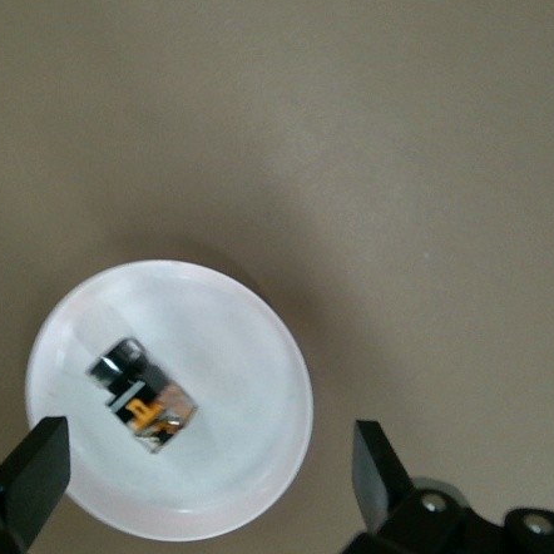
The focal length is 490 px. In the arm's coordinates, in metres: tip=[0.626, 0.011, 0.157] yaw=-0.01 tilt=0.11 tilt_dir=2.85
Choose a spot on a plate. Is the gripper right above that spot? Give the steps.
Plate: at (207, 329)
Going straight down, the gripper lands at: (252, 330)
Error right in the picture ≈ -0.029 m
Error up in the picture ≈ 0.001 m
Picture right, in the arm's axes = (cos(yaw), sin(yaw)) = (cos(-0.01), sin(-0.01)) = (1.000, -0.010)
Picture up, in the arm's axes = (-sin(yaw), cos(yaw)) = (0.010, 1.000)
Move = error right * picture right + error up * picture up = -0.029 * (1.000, -0.010) + 0.001 * (0.010, 1.000) = (-0.029, 0.001) m
New position = tip + move = (0.626, 0.011) + (-0.029, 0.001) = (0.597, 0.012) m
Distance to move = sqrt((-0.029)^2 + 0.001^2) = 0.029 m
Lined up (within 0.02 m)? 0.029 >= 0.02, so no
